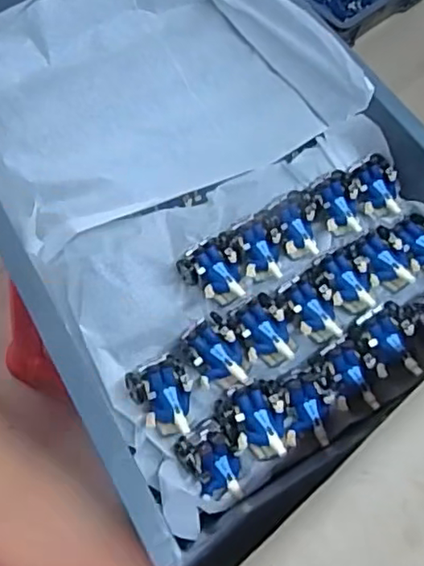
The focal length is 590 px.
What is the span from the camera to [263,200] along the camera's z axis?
597 millimetres

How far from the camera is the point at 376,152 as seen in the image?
2.057ft

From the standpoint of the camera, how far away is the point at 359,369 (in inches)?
21.69

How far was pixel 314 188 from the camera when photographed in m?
0.61

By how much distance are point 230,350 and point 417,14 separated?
2.17 meters

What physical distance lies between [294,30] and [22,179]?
0.35 m

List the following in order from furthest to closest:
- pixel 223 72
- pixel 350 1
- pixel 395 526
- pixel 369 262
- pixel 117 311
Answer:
1. pixel 350 1
2. pixel 223 72
3. pixel 369 262
4. pixel 117 311
5. pixel 395 526

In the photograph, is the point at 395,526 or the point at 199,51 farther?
the point at 199,51

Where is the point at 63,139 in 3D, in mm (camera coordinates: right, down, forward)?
(-163, -157, 615)

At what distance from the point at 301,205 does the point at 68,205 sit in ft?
0.77

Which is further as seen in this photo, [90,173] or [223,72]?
[223,72]

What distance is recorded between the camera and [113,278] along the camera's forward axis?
542 millimetres

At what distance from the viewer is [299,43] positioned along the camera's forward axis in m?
0.65

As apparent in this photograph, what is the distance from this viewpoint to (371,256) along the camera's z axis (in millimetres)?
596

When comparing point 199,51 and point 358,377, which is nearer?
point 358,377

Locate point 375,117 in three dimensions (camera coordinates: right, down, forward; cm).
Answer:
(16.6, -17.1, 61.1)

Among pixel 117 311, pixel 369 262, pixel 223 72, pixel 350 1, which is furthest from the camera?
pixel 350 1

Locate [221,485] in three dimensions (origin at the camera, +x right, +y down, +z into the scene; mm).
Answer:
(5, 164, 504)

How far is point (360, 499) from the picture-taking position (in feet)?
1.11

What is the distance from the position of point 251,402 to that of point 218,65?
0.41 metres

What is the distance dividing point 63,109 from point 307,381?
0.39 m

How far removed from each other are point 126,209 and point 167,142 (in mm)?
104

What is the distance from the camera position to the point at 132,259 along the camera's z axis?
0.55m
